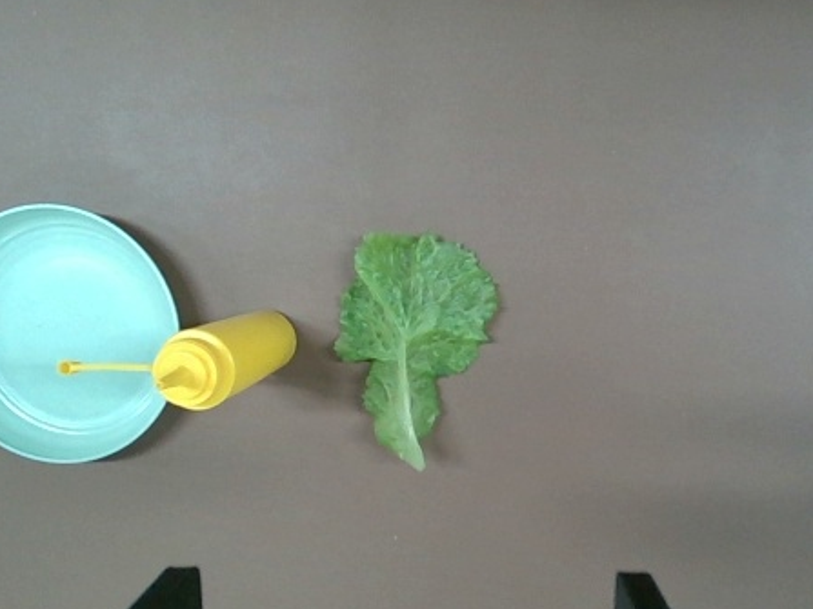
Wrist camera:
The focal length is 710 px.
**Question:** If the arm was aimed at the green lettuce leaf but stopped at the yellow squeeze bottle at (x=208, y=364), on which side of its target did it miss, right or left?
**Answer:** left

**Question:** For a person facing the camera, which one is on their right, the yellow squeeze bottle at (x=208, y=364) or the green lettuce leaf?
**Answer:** the yellow squeeze bottle

